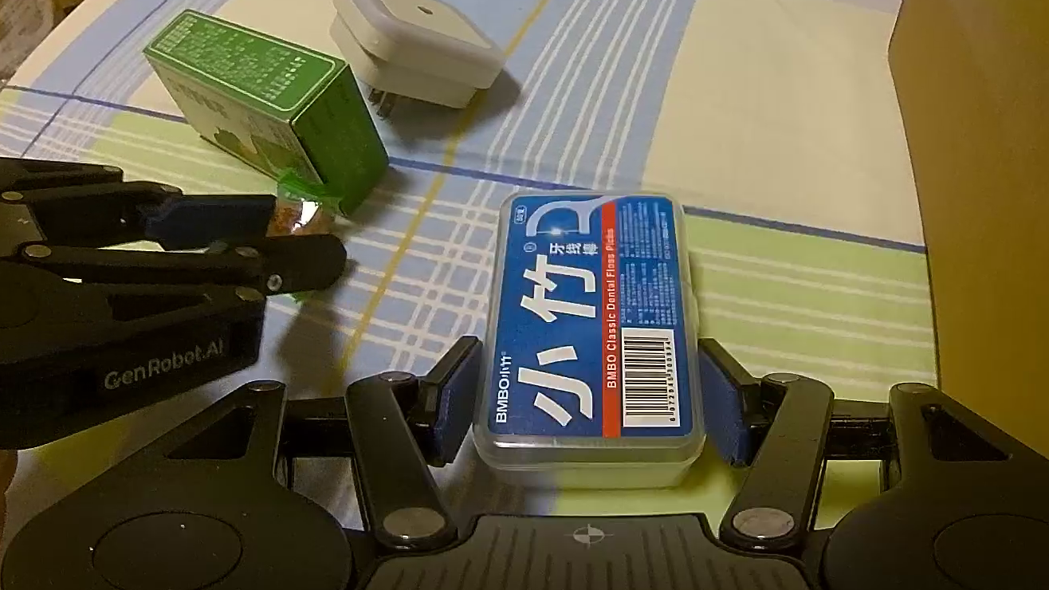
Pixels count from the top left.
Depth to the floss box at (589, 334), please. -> 13.1 centimeters
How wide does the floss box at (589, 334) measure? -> 4.7 centimeters
